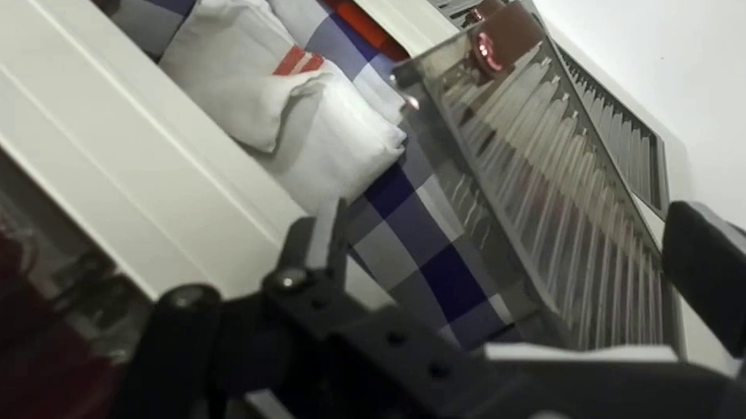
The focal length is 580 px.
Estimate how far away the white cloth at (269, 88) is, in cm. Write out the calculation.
Real size ≈ 17.0 cm
Edge pixels: (191, 13), (368, 184)
Size in the image = √((368 - 191)² + (184 - 13)²) = 246 px
Distance = focal length × real size / size in the image = 580 × 17.0 / 246 = 40.1 cm
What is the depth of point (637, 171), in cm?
47.5
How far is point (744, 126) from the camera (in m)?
0.601
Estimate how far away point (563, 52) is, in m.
0.593
